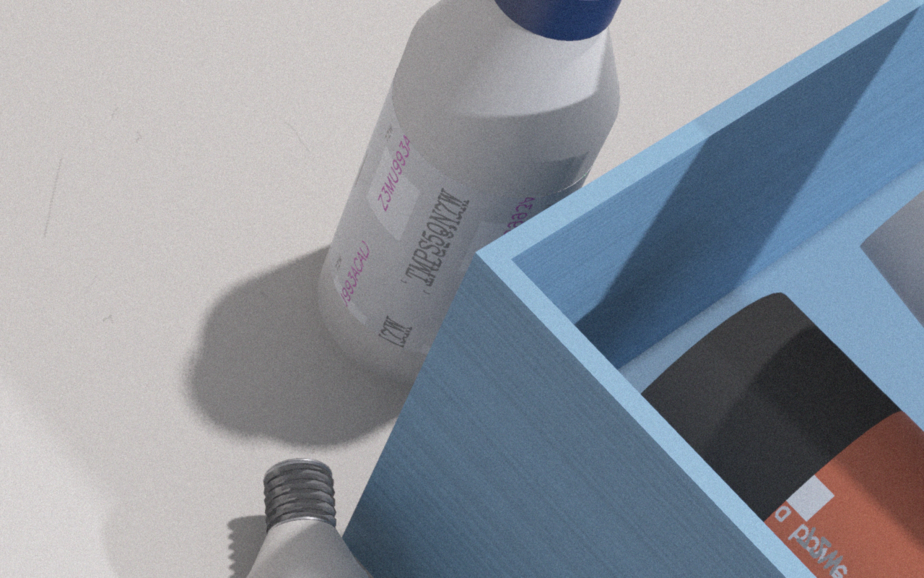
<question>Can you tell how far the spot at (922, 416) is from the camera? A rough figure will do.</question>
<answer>59 centimeters</answer>
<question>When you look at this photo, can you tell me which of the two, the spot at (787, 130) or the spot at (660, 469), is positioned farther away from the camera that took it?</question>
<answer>the spot at (787, 130)</answer>
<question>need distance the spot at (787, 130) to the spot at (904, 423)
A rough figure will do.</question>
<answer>7 centimeters</answer>
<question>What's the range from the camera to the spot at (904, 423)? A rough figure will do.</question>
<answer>49 centimeters</answer>
